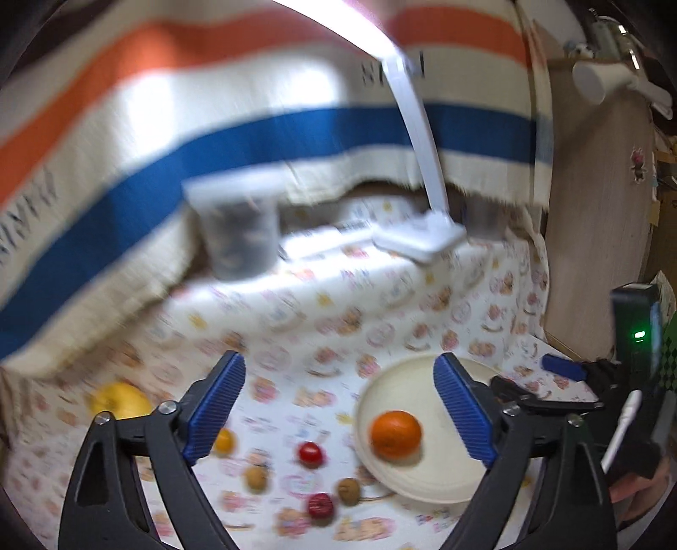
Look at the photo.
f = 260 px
Is the point at (x=126, y=329) or is the point at (x=560, y=295) the farther one from the camera?
the point at (x=560, y=295)
How far does the point at (x=319, y=61) lie from the point of view of this shot?
20.5cm
How far from the camera would you say the point at (x=156, y=111) is?
14.7cm
Say how far the point at (x=560, y=295) is from the point at (x=367, y=416).
38.4cm
How much distance separates the camera from the point at (x=404, y=288)?
29.6cm
Camera distance of the point at (x=356, y=320)?
29.2cm
What's the distance to the point at (x=367, y=416) from the camera position?
24.8cm
